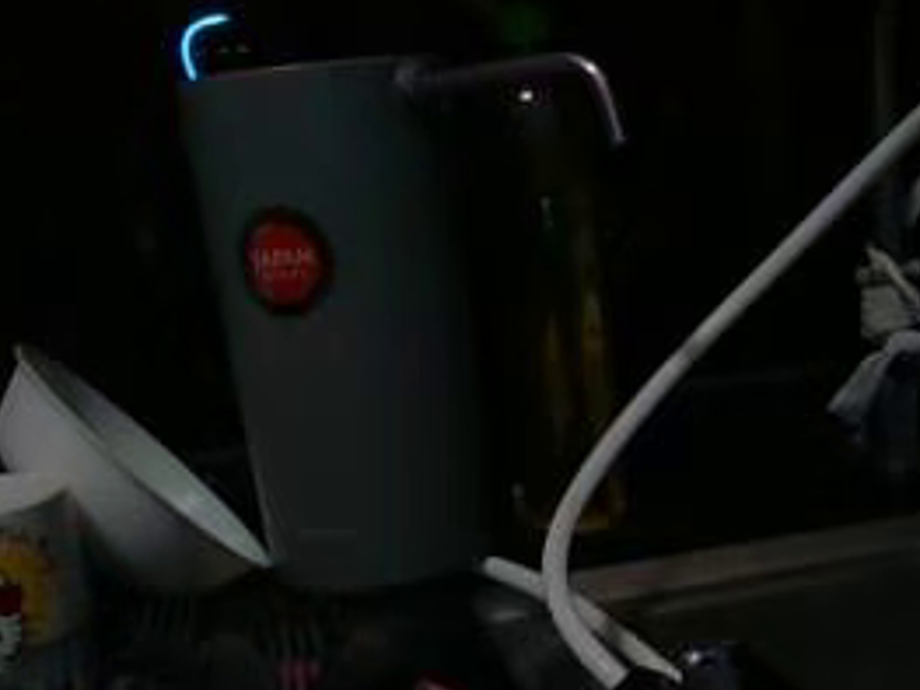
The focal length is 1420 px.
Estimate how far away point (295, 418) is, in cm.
63.0
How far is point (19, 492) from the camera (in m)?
0.58
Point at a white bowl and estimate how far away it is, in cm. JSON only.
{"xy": [155, 520], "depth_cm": 60.9}
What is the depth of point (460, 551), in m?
0.67
